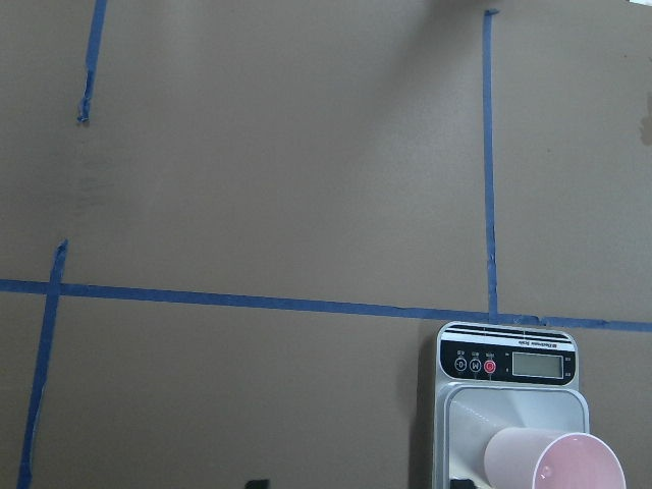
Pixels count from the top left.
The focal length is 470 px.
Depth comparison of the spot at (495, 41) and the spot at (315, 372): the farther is the spot at (495, 41).
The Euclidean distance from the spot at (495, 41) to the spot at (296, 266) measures 340 millimetres.
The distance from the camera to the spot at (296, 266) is 436 millimetres.
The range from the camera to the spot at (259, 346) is 417 millimetres.
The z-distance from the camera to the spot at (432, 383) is 430 millimetres.
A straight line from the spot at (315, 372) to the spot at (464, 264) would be 181 millimetres long.
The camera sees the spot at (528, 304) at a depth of 479 millimetres.
